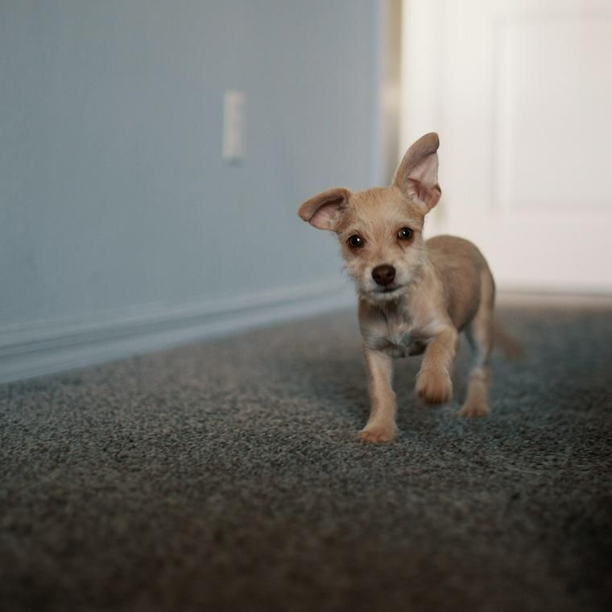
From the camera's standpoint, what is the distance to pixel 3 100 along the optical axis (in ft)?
5.24

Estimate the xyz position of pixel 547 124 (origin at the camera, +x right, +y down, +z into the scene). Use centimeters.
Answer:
(116, -87, 366)

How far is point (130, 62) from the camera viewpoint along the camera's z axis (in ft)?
6.52

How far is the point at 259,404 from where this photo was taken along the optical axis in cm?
153

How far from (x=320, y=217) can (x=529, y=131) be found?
2615 millimetres

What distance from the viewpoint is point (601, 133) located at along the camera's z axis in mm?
3609

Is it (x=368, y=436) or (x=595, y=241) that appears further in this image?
(x=595, y=241)

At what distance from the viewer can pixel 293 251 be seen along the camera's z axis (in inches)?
115

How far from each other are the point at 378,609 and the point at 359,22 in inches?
120

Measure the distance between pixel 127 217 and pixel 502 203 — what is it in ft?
7.48

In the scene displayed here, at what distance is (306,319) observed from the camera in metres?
2.89

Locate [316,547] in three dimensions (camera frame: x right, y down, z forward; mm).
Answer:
(12, 256, 809)

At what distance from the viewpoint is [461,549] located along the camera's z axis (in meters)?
0.81

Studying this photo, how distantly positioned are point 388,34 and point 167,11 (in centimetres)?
246

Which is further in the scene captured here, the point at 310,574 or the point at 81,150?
the point at 81,150

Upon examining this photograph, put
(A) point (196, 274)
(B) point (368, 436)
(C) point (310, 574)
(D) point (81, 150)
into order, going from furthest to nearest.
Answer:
(A) point (196, 274), (D) point (81, 150), (B) point (368, 436), (C) point (310, 574)

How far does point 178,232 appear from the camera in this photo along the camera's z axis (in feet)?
7.33

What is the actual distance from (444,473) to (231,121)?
1.67m

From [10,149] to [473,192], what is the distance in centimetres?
264

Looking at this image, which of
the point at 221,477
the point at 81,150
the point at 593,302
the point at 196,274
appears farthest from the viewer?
the point at 593,302

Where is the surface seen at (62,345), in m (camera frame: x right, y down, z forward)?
(-0.58, 0.09, 1.80)

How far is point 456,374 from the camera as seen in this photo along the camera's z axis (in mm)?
1904

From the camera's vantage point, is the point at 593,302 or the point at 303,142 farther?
the point at 593,302
